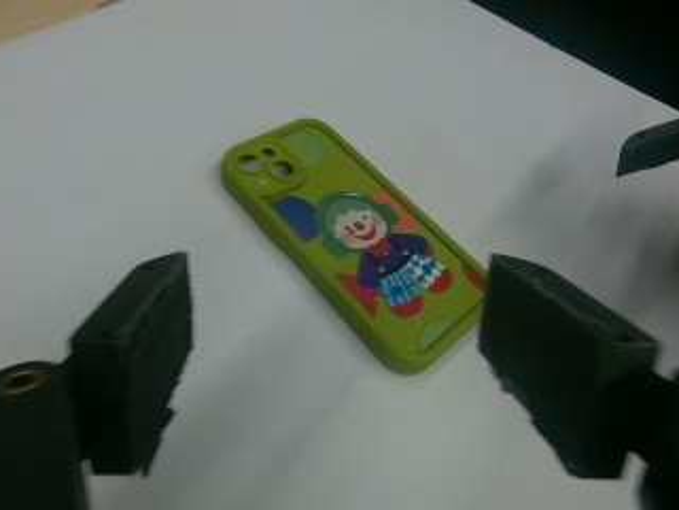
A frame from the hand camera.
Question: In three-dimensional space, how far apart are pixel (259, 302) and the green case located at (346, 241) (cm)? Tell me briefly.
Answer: Looks like 5.3 centimetres.

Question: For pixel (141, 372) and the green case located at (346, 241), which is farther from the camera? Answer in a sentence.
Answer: The green case located at (346, 241) lies farther out.

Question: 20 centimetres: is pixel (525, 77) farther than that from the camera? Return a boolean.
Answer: True

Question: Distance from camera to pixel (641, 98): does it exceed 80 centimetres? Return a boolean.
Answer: False

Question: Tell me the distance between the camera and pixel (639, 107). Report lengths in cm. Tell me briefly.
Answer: 40.1 centimetres, roughly.

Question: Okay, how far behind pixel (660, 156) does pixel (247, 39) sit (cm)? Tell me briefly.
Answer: 8.0 centimetres, approximately.

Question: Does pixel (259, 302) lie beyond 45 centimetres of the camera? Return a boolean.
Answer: False

